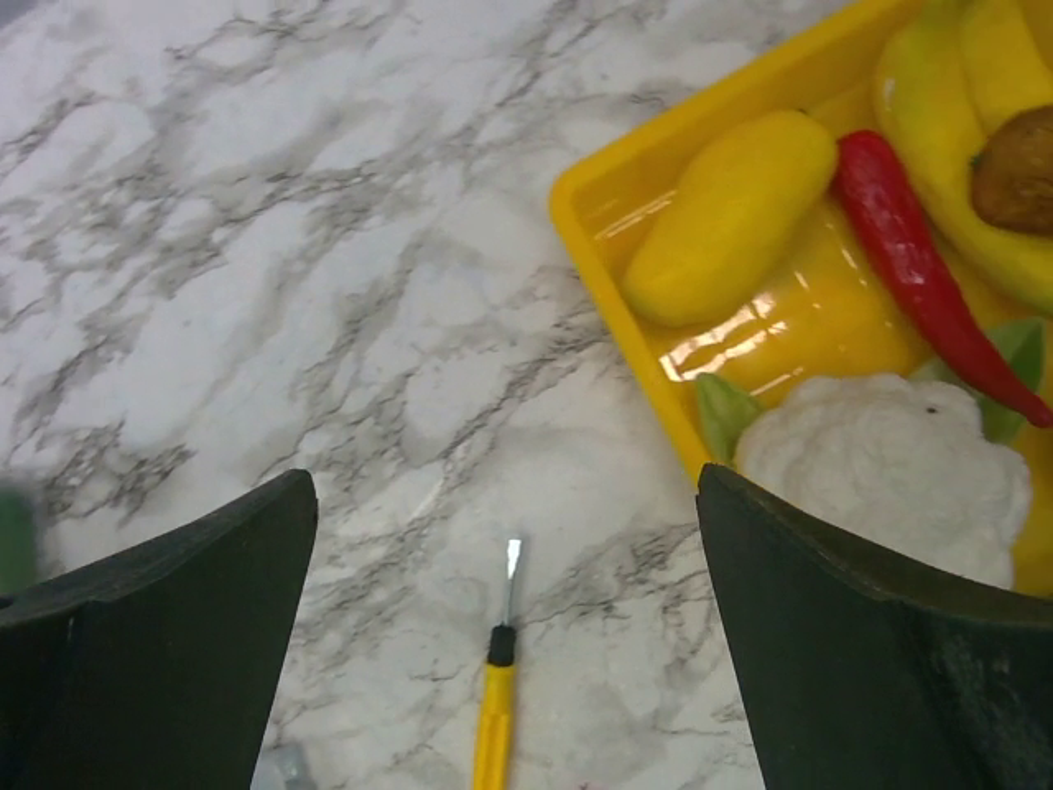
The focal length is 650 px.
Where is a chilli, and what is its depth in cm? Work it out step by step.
Position in the image: (913, 264)
Endpoints: (841, 140), (1002, 404)
Size in the image = √((1002 - 841)² + (404 - 140)²) = 309 px
Actual size ≈ 14.1 cm
Depth = focal length · actual size / size in the image = 650 · 14.1 / 309 = 29.7 cm
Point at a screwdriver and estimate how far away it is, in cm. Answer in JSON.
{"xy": [491, 716], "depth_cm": 34.2}
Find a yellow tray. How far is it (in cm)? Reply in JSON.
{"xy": [774, 338], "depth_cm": 33.3}
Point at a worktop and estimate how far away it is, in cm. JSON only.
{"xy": [296, 247], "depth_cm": 39.3}
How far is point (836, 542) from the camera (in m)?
0.096
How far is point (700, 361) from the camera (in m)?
0.339
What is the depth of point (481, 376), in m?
0.367
